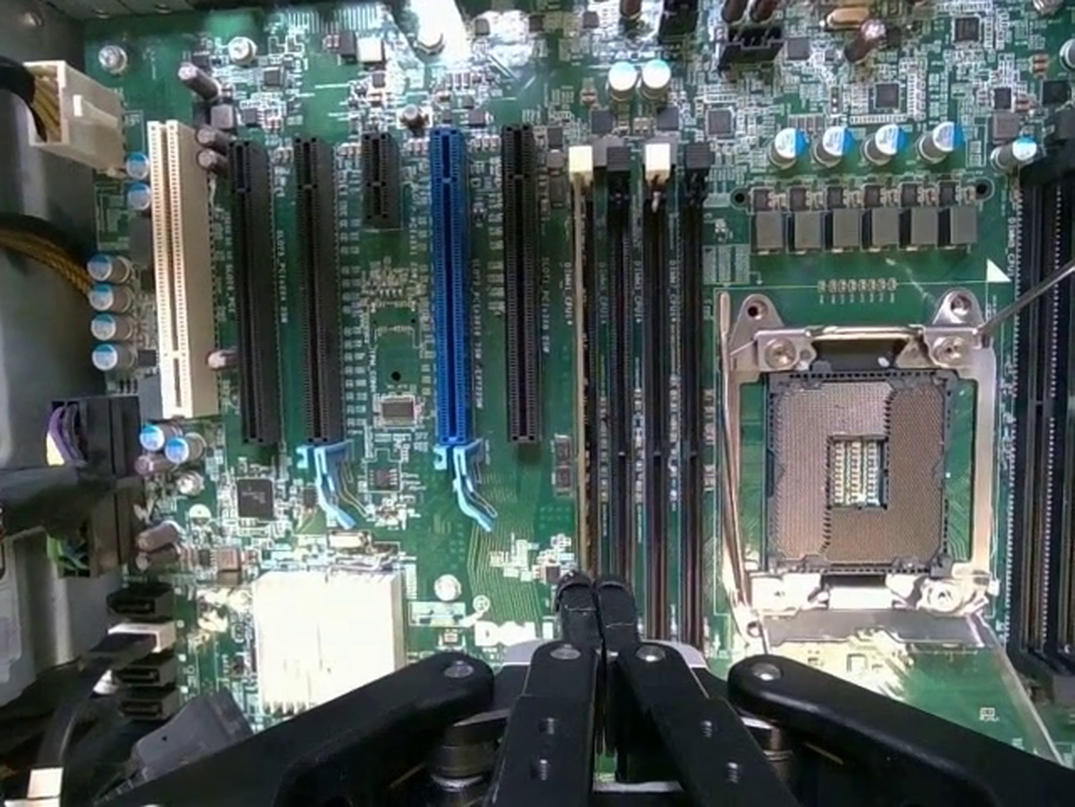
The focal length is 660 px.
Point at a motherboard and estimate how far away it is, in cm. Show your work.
Pixel: (509, 295)
Endpoints: (108, 381), (1055, 381)
Size in the image = 1055 - 108 = 947 px
True size ≈ 28.3 cm
Distance from the camera = focal length · true size / size in the image = 660 · 28.3 / 947 = 19.7 cm
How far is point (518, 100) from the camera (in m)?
0.193
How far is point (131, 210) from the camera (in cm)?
20.5
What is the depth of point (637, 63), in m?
0.189
